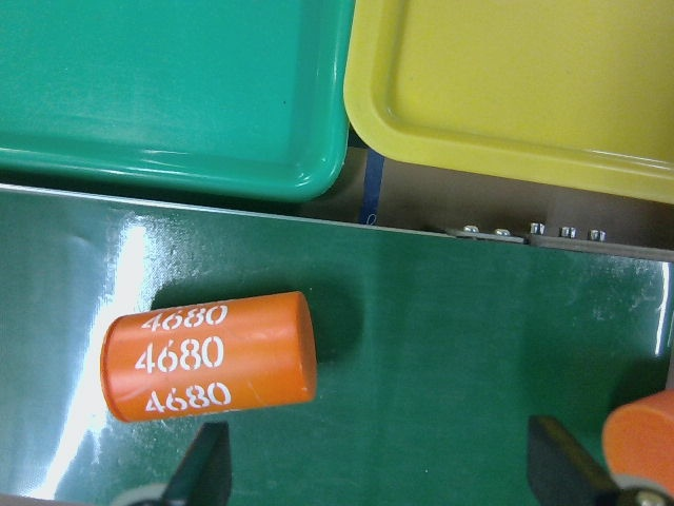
To center the orange cylinder located at (x=242, y=353) on the tool axis, the gripper moves 50 mm left and 14 mm up.
